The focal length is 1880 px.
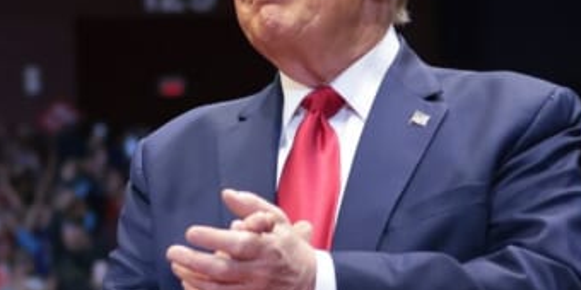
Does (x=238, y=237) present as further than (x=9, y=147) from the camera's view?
No

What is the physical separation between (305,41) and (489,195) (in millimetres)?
281

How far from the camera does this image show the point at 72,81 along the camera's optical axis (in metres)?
16.9

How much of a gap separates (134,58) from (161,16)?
46cm

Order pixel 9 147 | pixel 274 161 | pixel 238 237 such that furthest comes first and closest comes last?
1. pixel 9 147
2. pixel 274 161
3. pixel 238 237

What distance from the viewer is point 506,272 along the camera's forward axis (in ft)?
6.65

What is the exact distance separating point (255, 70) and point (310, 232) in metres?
15.0

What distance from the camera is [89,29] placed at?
55.8 ft

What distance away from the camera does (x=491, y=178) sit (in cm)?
214

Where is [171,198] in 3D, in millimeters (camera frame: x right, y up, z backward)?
(-144, -65, -2281)

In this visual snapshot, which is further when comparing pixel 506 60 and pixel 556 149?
pixel 506 60

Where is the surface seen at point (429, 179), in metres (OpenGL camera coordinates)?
(0.16, -0.04, -2.12)

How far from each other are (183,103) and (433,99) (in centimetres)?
1503

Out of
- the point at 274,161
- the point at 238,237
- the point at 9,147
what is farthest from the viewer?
the point at 9,147

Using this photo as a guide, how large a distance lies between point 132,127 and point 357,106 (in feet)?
48.4

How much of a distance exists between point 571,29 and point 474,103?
14456 millimetres

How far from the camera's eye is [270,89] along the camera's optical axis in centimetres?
235

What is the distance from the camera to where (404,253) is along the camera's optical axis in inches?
81.4

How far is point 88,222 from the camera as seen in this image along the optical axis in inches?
499

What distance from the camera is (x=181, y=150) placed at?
91.9 inches

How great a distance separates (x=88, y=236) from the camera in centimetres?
1226

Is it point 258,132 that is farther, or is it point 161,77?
point 161,77

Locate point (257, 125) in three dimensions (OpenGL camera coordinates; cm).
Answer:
(-4, 2, -227)
